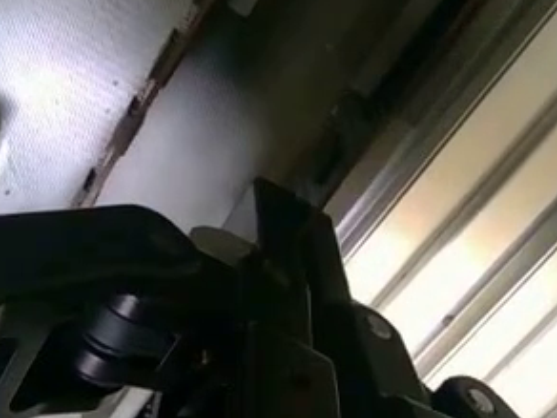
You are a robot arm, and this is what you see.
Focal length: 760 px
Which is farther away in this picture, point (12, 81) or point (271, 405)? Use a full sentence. Of point (12, 81) and point (271, 405), the camera is farther from point (12, 81).
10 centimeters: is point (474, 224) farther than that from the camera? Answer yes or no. yes
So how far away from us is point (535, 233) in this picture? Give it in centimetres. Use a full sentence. The camera sees point (535, 233) at a depth of 17.8 centimeters.
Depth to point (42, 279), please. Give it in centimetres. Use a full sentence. Measured from the camera, point (42, 279) is 9.0 centimeters away.
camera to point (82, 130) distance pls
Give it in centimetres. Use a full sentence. Along the camera's viewing axis, point (82, 130) is 15.3 centimeters out.
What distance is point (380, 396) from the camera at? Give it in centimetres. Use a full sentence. The distance from the camera to point (380, 396) is 9.8 centimeters.
